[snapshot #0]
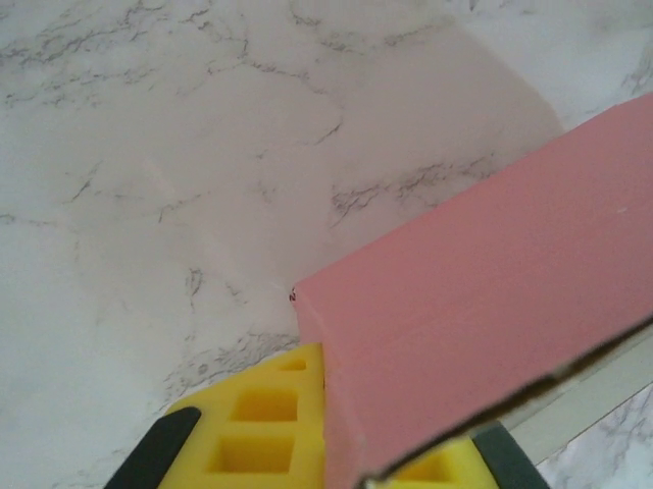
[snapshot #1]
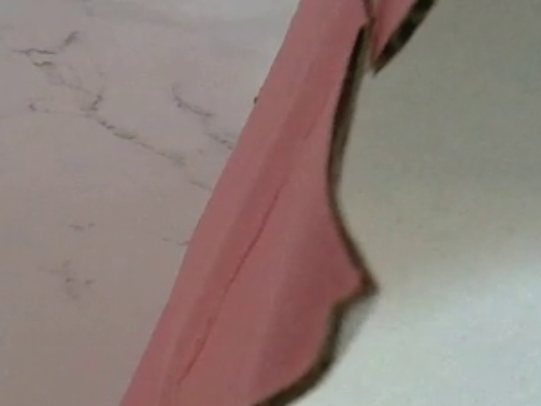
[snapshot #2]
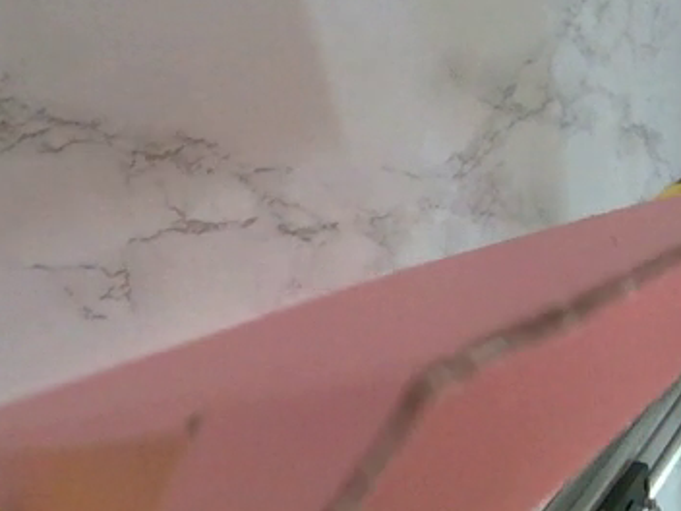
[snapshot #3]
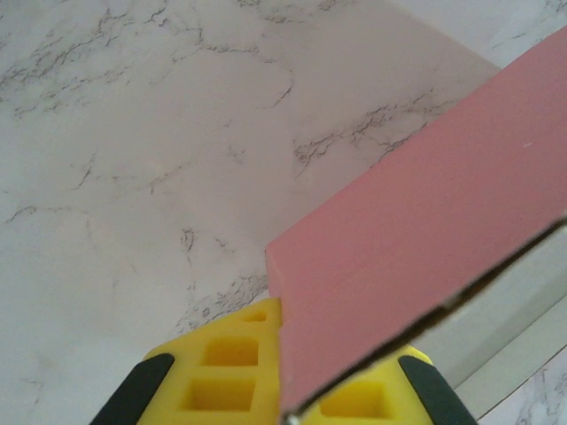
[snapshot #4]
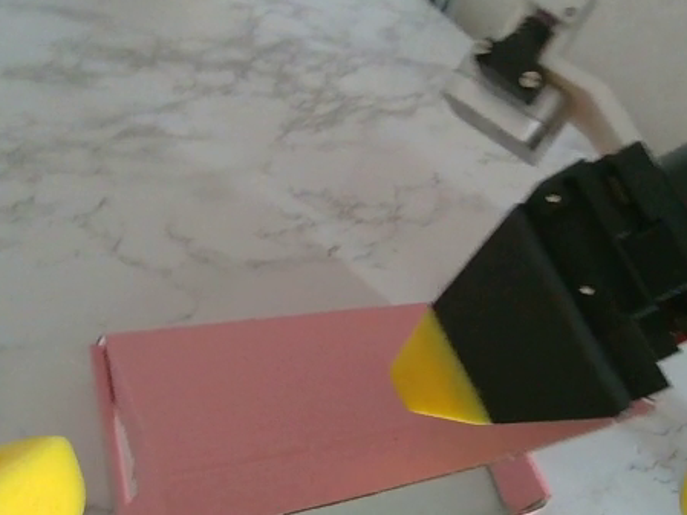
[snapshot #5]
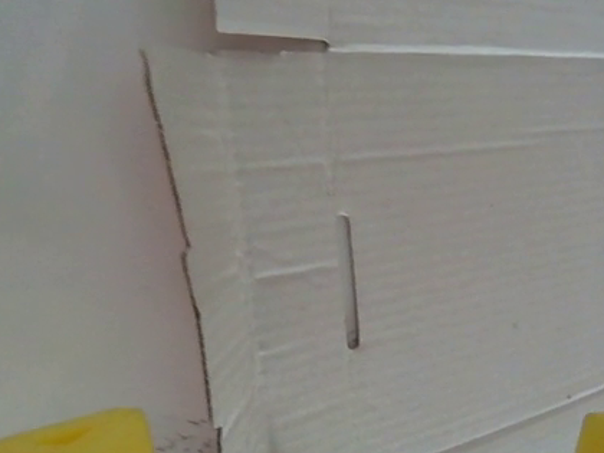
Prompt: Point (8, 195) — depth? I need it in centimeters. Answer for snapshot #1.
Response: Estimated at 19.1 cm.

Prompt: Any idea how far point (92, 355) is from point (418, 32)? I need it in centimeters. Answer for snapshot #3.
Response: approx 28.2 cm

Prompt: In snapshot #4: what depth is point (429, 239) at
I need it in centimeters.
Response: Maybe 45.8 cm.

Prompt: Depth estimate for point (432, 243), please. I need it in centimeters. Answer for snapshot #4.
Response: Estimated at 45.5 cm.

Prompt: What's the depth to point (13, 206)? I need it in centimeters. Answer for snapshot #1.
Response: 18.9 cm or so.

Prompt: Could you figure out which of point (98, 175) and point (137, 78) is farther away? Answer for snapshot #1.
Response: Looks like point (137, 78).

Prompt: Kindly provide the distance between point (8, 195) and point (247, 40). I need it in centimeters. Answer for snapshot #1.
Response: It comes to 14.9 cm.

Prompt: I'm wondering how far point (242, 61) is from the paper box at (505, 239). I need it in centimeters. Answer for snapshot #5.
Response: It's about 10.5 cm.

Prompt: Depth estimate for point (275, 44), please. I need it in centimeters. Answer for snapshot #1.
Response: That's 31.6 cm.

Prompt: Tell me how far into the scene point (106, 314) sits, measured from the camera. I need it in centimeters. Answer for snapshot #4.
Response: Roughly 32.4 cm from the viewpoint.

